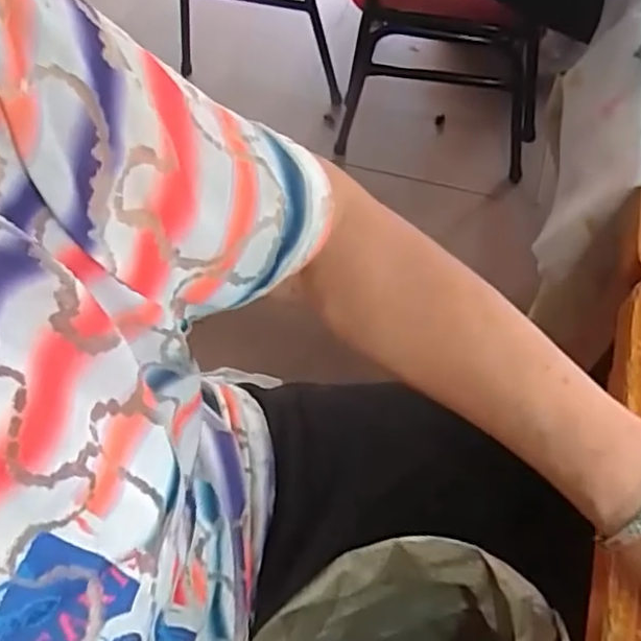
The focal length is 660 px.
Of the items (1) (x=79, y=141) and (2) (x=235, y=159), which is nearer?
(1) (x=79, y=141)

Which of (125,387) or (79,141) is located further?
(125,387)

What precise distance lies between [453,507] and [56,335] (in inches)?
14.64

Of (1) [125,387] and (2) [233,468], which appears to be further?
(2) [233,468]

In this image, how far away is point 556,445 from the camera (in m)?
0.34

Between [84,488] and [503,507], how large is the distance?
0.35m

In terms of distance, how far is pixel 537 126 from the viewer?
1112 mm

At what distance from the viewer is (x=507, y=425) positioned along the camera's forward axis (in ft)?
1.14

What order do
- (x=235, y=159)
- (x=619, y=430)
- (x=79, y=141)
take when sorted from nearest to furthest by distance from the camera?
(x=79, y=141) → (x=235, y=159) → (x=619, y=430)

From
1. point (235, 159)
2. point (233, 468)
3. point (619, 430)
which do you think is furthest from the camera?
point (233, 468)

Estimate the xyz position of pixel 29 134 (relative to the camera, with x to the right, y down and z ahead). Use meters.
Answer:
(-0.092, -0.059, 0.203)

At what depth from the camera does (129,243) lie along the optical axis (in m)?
0.26

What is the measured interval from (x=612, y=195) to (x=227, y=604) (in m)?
0.41

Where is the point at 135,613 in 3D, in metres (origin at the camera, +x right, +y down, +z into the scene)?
(-0.071, 0.112, 0.261)

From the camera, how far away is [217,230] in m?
0.28

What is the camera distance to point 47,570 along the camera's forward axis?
0.23 metres

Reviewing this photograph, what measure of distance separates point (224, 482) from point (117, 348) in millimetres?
239

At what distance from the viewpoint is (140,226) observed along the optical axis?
25.5cm

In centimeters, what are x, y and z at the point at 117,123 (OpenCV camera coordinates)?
(-7.2, -7.0, 22.9)

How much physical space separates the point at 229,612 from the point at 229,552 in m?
0.04

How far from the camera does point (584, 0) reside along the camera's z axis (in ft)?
2.76

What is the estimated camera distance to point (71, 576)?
236mm

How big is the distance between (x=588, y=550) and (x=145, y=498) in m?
0.35
